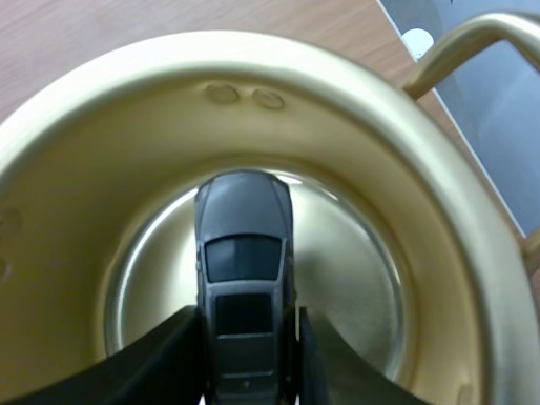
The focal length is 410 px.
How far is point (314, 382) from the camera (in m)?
0.077
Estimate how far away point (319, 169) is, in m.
0.156
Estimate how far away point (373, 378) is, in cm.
7.2
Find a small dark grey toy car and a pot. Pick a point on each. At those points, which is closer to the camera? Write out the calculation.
Small dark grey toy car: at (244, 288), depth ≈ 10.4 cm
Pot: at (75, 207), depth ≈ 14.0 cm
Compare the depths: 10.4 < 14.0
Closer to the camera: small dark grey toy car
